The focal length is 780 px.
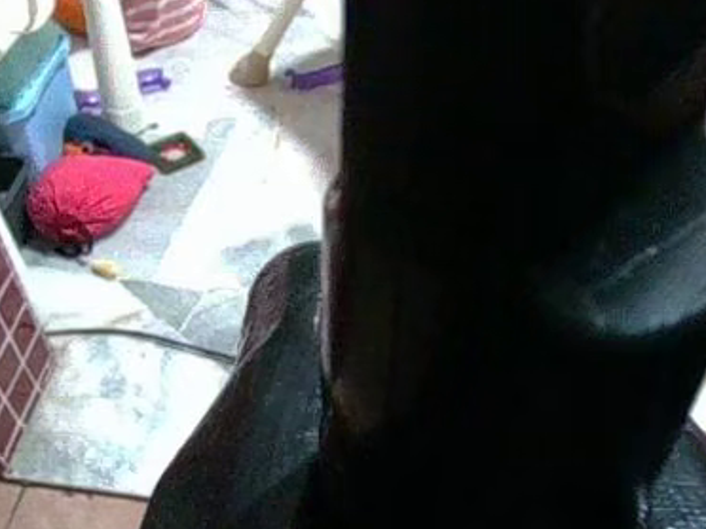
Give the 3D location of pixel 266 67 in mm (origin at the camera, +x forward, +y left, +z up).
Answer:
(1253, 139, 319)

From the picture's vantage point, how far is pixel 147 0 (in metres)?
1.25

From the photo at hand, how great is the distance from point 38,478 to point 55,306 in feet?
0.76

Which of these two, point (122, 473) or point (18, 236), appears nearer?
point (122, 473)

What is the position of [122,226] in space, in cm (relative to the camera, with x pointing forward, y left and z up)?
(105.2, 31.1, 5.1)

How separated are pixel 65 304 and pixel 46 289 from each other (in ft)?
0.12

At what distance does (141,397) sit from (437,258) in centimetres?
87.4

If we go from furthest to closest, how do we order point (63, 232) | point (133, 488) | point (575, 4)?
point (63, 232)
point (133, 488)
point (575, 4)

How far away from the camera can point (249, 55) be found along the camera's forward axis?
49.32 inches

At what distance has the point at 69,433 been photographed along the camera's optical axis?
0.85 m

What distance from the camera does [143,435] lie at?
852 mm

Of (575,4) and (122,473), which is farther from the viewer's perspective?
(122,473)

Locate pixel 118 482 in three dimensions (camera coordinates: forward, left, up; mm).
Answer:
(815, 246, -230)

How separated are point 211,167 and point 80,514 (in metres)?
0.53

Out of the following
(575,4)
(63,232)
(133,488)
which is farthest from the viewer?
(63,232)

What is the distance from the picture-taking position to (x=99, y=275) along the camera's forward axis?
1.00 meters

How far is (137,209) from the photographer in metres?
1.08

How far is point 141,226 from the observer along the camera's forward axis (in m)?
1.05

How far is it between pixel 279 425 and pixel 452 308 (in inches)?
0.70

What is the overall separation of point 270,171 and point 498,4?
3.606 ft

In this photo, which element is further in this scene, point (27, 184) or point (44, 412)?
point (27, 184)

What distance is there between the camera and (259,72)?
125.9cm

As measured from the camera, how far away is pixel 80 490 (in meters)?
0.81
